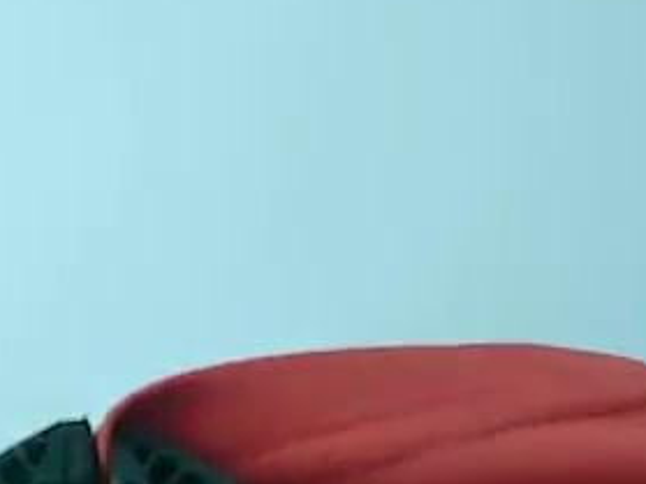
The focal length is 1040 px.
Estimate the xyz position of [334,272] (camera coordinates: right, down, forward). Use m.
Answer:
(0.006, 0.016, 0.550)

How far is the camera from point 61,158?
1.792ft

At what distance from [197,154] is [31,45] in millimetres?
108

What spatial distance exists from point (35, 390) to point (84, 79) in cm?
16.8

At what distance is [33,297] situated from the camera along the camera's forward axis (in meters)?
0.542

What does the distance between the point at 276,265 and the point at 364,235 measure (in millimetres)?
48

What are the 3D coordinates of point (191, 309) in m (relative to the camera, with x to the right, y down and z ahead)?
(-0.069, 0.035, 0.546)

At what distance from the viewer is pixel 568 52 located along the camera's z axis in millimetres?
559

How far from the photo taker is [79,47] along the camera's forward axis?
54.9 centimetres

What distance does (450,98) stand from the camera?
0.556m

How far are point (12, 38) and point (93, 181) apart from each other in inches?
3.53

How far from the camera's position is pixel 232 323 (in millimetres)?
546

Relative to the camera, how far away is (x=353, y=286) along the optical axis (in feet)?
1.804

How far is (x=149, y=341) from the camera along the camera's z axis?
544 mm

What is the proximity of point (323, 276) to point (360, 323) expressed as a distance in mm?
30

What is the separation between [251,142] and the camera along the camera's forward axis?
551 millimetres

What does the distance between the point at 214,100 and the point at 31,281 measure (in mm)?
137

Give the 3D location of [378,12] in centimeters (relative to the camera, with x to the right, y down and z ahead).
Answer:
(2.8, -11.9, 55.6)
